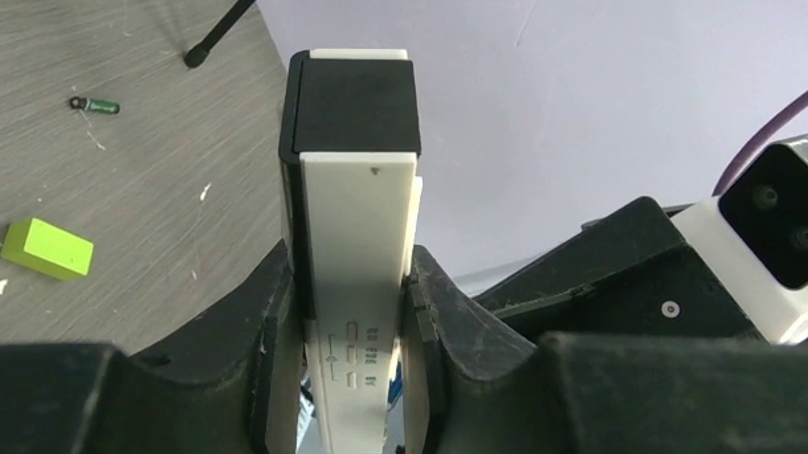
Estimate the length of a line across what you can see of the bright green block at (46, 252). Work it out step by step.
Physical size ≈ 3.2 cm
Edge pixels: (39, 272), (56, 227)
Apparent size = √((56 - 39)² + (272 - 227)²) = 48 px
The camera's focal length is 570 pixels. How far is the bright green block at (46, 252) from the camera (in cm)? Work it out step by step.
Distance = focal length × physical size / apparent size = 570 × 3.2 / 48 = 38.0 cm
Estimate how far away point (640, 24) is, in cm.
72.0
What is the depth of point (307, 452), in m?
0.61
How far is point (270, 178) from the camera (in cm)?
70.6
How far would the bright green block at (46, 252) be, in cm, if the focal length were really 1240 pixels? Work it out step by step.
Distance = focal length × physical size / apparent size = 1240 × 3.2 / 48 = 82.7 cm
